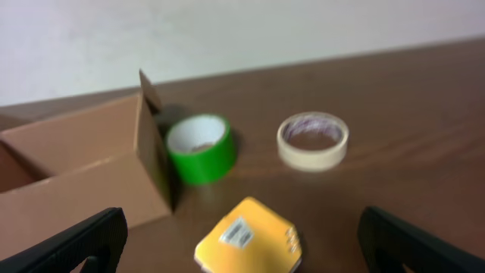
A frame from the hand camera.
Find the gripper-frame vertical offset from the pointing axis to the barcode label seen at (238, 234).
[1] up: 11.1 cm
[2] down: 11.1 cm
2
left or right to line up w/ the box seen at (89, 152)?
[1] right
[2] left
2
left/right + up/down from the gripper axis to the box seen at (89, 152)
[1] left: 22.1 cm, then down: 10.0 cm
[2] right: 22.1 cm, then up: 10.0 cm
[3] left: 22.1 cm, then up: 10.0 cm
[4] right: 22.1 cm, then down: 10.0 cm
1
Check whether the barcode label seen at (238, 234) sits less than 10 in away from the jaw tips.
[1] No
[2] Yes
2
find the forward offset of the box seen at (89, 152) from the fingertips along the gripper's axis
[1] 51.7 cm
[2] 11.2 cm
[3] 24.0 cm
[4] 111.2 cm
3
